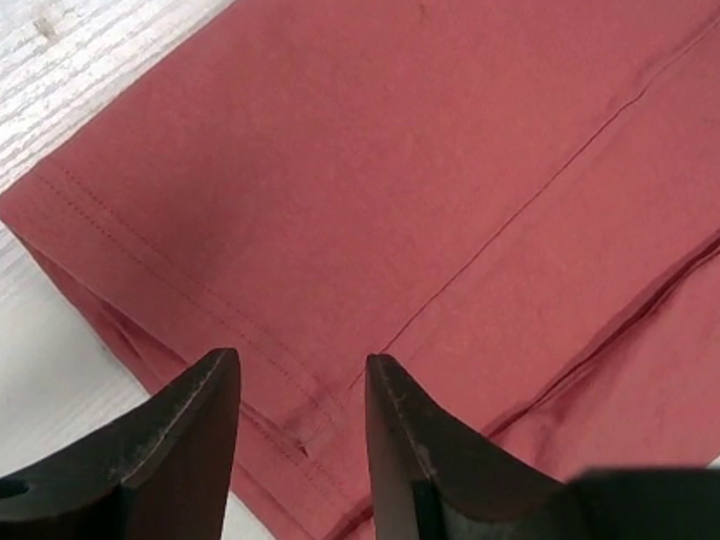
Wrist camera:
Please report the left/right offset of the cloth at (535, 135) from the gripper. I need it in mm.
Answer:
right: 84 mm
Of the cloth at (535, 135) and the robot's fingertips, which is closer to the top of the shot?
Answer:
the cloth at (535, 135)
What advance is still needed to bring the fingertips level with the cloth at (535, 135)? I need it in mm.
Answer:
125 mm
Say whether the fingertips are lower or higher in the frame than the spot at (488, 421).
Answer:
higher
